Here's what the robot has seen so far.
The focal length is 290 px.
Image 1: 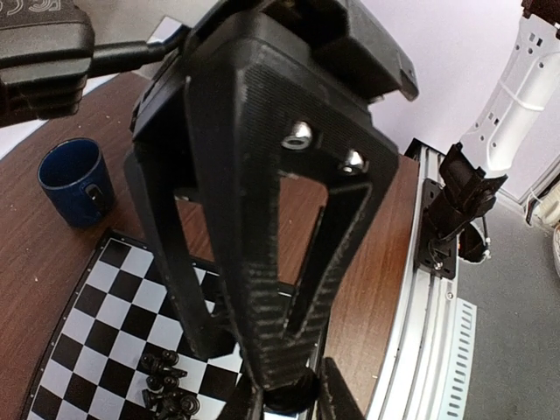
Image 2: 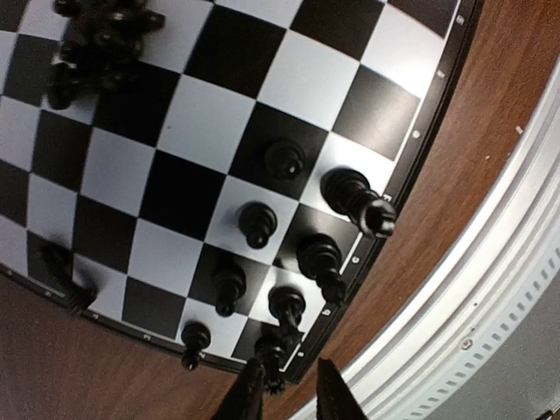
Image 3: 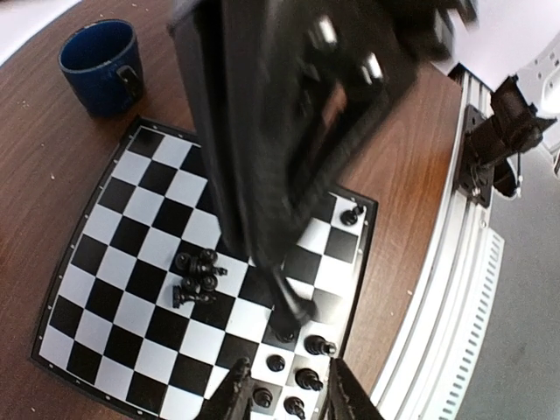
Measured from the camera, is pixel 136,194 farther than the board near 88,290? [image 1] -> no
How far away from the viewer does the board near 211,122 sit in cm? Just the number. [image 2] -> 10.8
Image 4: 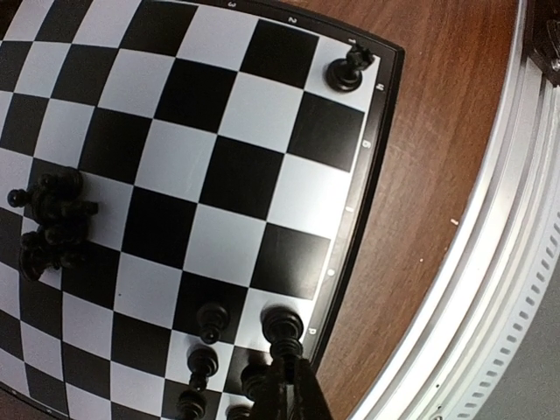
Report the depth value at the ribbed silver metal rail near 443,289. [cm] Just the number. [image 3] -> 31.0
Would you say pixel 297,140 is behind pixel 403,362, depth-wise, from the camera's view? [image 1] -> no
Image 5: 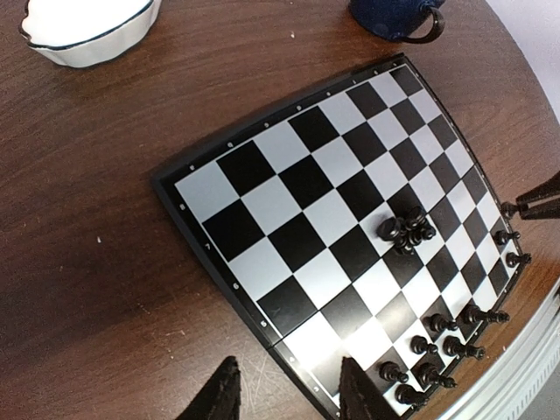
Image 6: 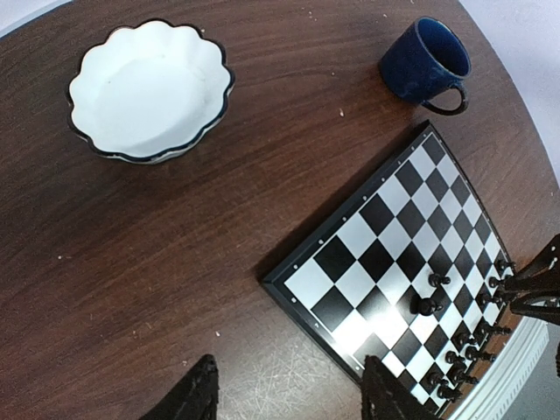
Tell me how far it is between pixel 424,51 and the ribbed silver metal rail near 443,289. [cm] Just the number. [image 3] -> 30.7
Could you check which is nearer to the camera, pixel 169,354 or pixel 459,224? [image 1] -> pixel 169,354
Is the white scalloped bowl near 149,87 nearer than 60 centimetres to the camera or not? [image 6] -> yes
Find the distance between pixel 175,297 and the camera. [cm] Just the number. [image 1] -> 8.9
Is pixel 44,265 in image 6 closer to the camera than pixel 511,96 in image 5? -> yes
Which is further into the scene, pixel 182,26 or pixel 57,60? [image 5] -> pixel 182,26
